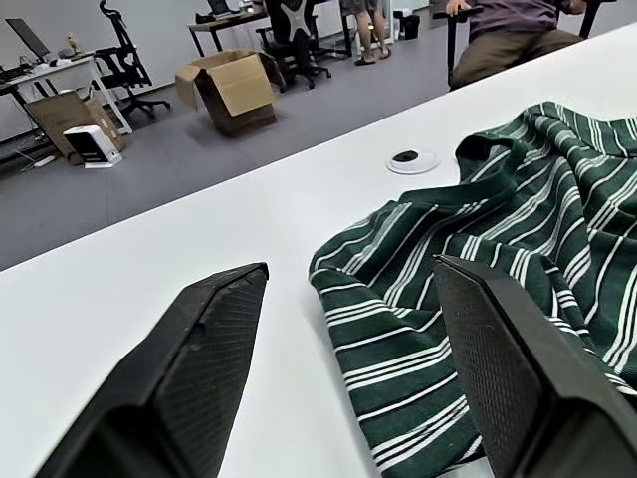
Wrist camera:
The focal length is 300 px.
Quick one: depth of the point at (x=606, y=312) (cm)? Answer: It's 17.8 centimetres away.
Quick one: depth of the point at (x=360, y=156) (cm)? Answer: It's 39.5 centimetres away.
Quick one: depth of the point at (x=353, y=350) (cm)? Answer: It's 18.7 centimetres away.
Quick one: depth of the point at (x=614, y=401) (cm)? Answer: It's 4.8 centimetres away.
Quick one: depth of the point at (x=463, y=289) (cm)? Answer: It's 8.0 centimetres away.
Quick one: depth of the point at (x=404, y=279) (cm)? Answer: It's 23.1 centimetres away.
